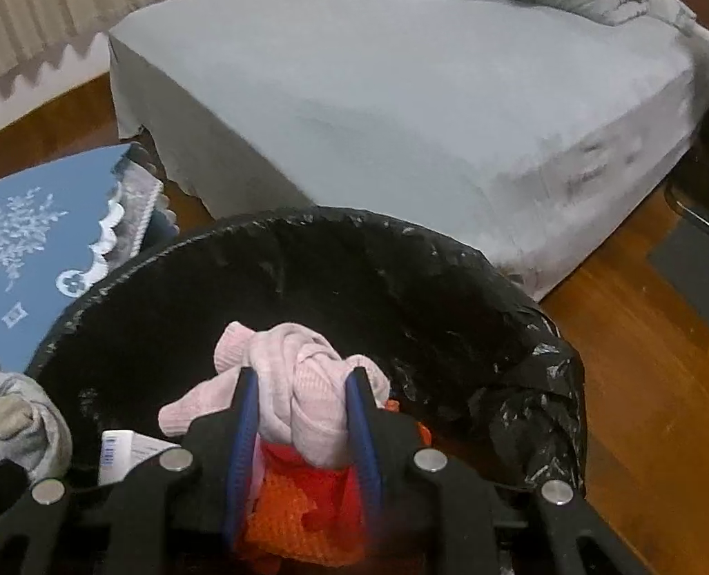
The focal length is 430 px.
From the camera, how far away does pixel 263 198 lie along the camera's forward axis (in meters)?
0.609

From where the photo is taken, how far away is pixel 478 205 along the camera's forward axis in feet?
1.431

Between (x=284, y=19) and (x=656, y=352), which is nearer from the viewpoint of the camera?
(x=656, y=352)

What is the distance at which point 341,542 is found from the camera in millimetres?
256

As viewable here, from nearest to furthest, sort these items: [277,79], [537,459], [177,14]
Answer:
[537,459], [277,79], [177,14]

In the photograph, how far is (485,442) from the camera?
0.673 feet

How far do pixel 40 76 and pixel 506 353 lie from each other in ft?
7.877

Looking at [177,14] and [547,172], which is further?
[177,14]

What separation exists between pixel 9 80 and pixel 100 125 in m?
0.623

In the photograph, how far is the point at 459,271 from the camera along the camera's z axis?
10.51 inches

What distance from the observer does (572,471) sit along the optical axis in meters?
0.165

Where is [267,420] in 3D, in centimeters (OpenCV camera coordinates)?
(-2.6, 4.1, 12.2)

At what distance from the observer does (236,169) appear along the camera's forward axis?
25.74 inches

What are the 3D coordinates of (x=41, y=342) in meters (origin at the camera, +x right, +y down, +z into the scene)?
(-0.224, 0.042, 0.244)

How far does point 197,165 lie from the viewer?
2.975 ft

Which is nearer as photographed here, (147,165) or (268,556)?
(268,556)

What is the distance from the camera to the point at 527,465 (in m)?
0.174

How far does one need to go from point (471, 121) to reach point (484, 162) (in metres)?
0.086

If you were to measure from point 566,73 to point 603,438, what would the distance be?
0.669 m

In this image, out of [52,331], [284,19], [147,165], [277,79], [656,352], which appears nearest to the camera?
[52,331]

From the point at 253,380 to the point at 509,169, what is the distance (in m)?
0.432

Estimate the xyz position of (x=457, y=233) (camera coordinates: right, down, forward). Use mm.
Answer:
(106, -55, 424)

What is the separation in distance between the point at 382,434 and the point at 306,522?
0.772 ft
